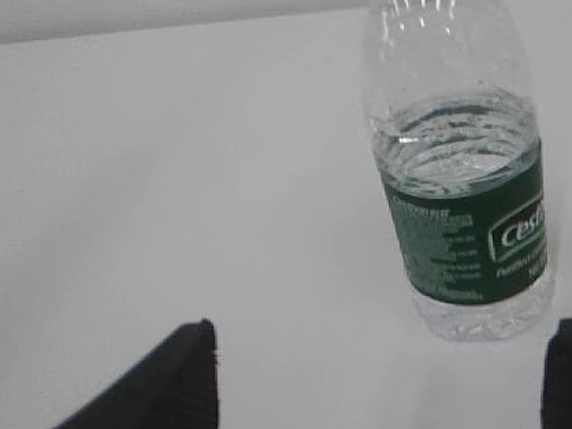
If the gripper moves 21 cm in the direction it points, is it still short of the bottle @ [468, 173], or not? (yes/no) No.
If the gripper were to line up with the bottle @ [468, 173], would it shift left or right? Compared with the jaws, the bottle @ [468, 173] is off to the right.
